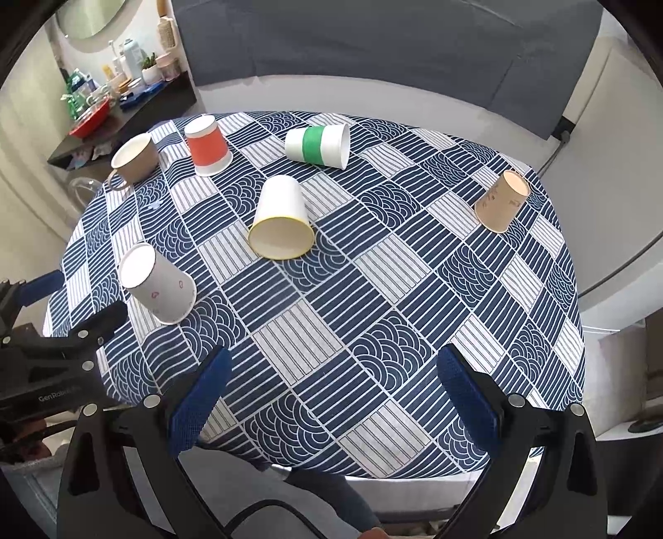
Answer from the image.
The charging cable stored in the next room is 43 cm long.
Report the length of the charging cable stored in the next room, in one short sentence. The charging cable is 43 cm long.
Camera distance of the spot at (509, 207)? Answer in centimetres. Roughly is fine. Reply in plain English. Looks like 30 cm.
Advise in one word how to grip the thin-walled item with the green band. Gently
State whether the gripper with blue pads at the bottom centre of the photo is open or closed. It is open
From the camera's point of view, is the spot at (248, 121) more than 30 cm away? yes
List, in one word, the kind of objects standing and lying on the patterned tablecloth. Cups
